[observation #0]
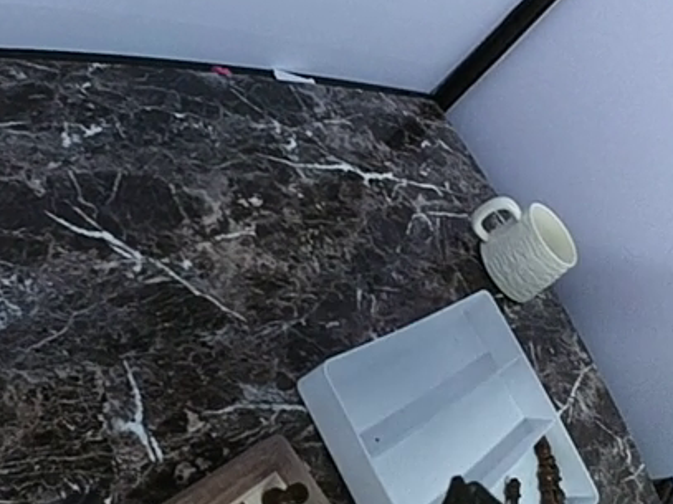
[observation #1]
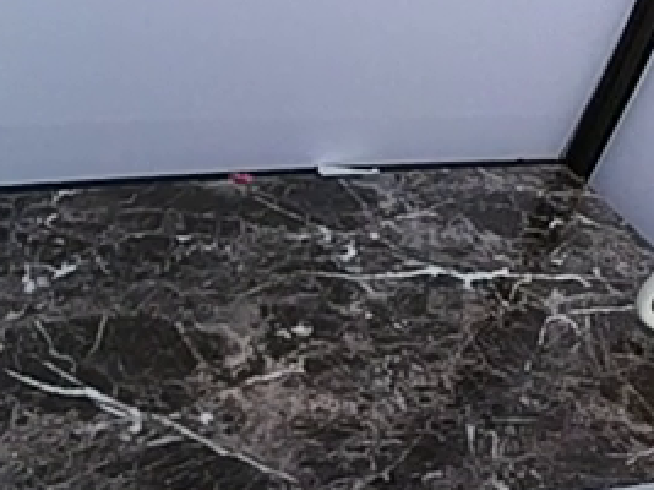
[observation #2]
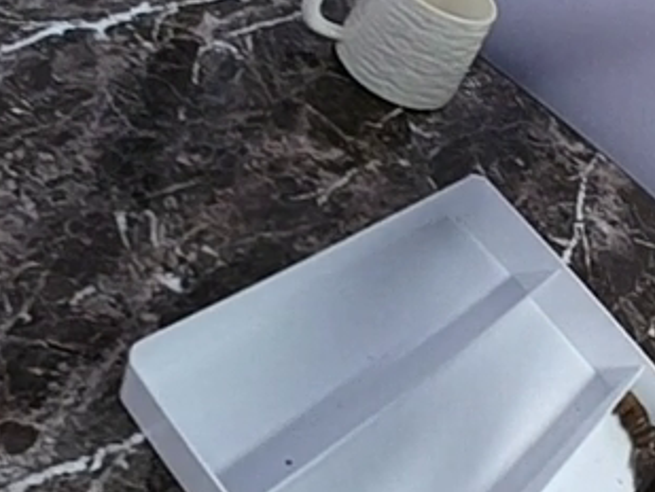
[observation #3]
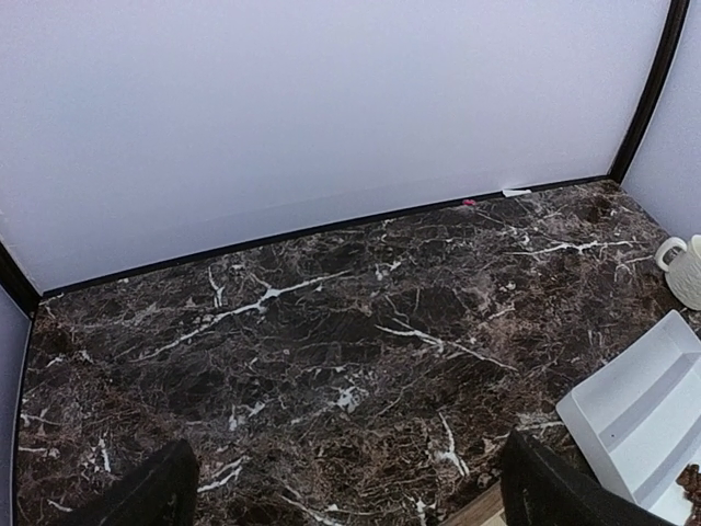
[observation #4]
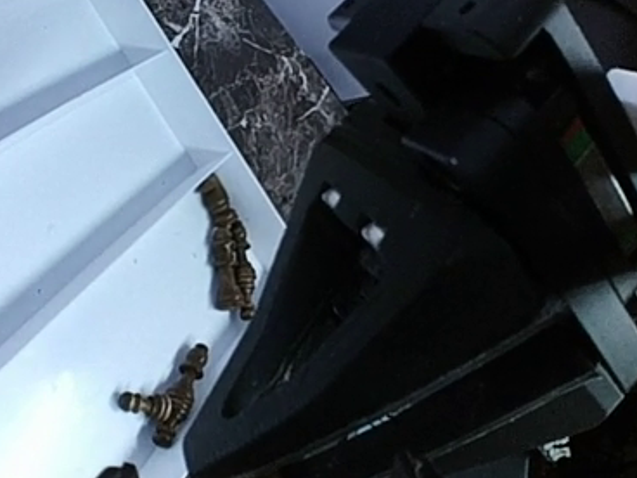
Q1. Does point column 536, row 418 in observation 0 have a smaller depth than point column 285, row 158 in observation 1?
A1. Yes

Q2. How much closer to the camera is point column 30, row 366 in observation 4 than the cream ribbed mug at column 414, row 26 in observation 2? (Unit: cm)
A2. 22.1 centimetres

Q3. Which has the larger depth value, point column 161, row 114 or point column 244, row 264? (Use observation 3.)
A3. Point column 244, row 264

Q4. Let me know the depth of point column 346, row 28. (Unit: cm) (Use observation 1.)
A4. 68.2 centimetres

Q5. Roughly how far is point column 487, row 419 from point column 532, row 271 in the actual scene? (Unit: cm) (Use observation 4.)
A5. 3.6 centimetres

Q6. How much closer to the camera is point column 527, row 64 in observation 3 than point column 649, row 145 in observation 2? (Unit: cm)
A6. 19.4 centimetres

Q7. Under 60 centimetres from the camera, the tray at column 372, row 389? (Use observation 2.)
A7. Yes

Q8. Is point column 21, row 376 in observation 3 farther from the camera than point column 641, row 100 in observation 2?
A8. No

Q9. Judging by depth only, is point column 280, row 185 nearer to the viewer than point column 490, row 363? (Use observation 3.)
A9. No

